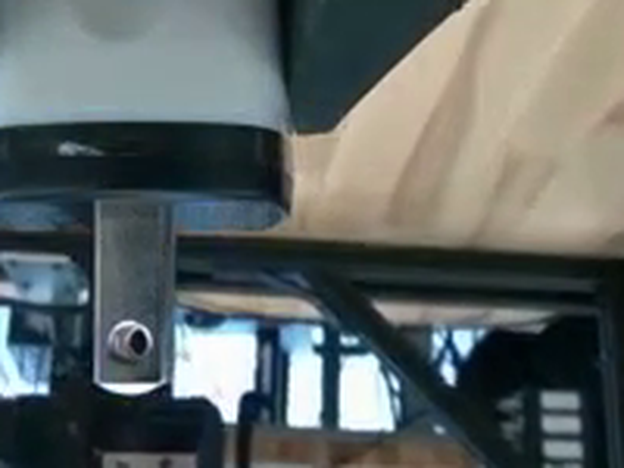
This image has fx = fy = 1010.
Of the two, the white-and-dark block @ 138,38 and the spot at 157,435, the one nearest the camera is the white-and-dark block @ 138,38.
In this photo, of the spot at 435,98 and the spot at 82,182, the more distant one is the spot at 435,98.
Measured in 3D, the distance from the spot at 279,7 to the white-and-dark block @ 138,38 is 1.3 cm.
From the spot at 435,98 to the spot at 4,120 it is 45.1 cm.
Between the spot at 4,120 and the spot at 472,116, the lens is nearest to the spot at 4,120.
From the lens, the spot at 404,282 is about 74.6 cm away.
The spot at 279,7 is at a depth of 9.5 cm.
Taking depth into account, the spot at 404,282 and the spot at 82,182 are 66.1 cm apart.
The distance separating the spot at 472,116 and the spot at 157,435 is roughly 23.4 cm.
